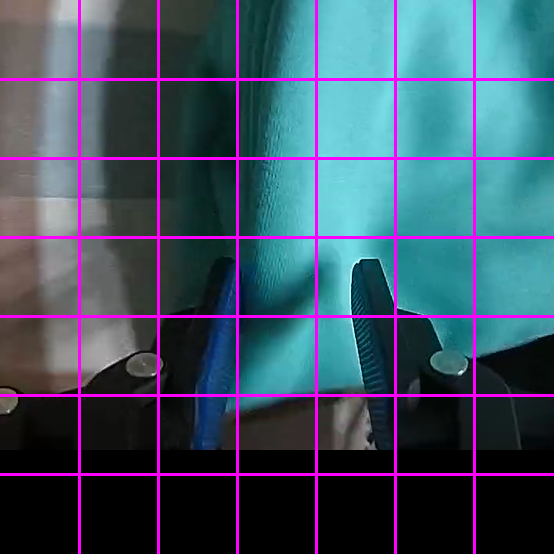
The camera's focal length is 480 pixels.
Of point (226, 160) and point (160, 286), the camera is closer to point (226, 160).
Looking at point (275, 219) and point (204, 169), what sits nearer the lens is point (275, 219).
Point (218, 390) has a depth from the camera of 0.08 m.
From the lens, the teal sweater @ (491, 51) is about 0.14 m away.
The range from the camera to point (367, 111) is 0.12 m.
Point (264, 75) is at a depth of 0.11 m.
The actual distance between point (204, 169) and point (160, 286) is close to 0.06 m.
